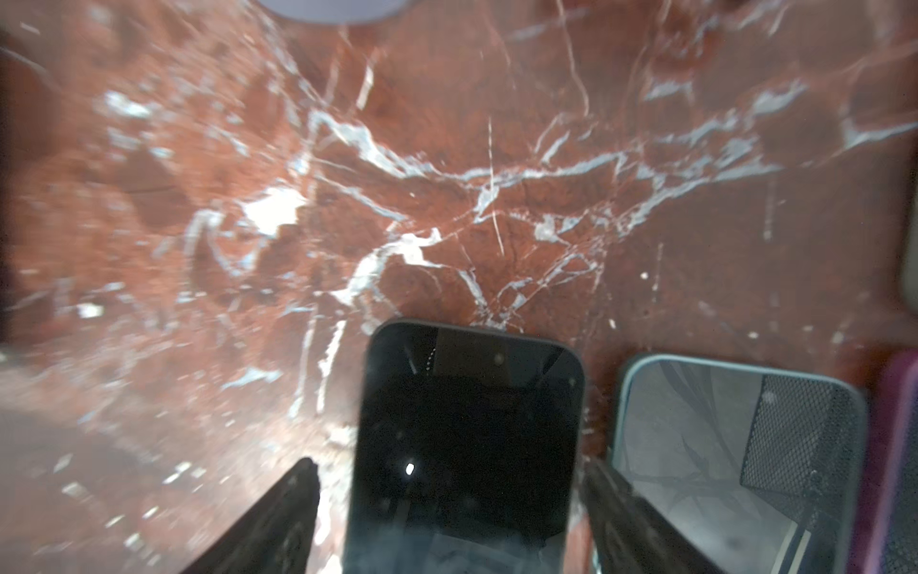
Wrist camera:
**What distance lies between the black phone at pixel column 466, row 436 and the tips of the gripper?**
1.6 centimetres

